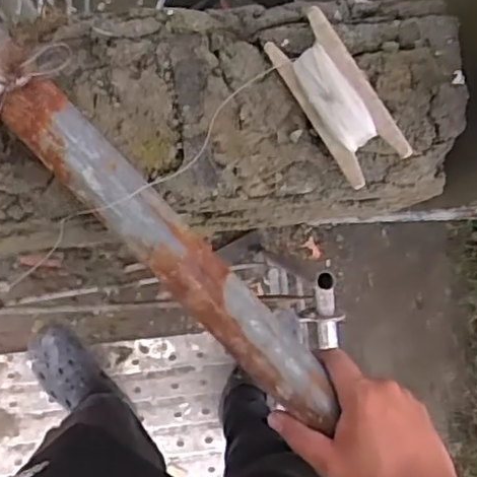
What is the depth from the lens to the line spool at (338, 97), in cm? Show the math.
Edges: (309, 7), (407, 157)
Real size across the view ≈ 15.1 cm
Apparent size = √((407 − 309)² + (157 − 7)²) = 179 px
Focal length ≈ 670 px
Depth = focal length × real size ÷ apparent size = 670 × 15.1 ÷ 179 = 56.5 cm
